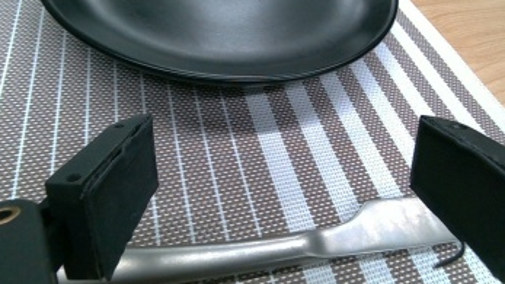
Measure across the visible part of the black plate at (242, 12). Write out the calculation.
Physical size ≈ 17.8 cm
Opposite edges: (50, 11), (395, 11)
Size in pixels = 395 − 50 = 345 px
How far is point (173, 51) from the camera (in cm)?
16.4
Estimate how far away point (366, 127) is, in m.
0.163
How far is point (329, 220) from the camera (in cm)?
13.2
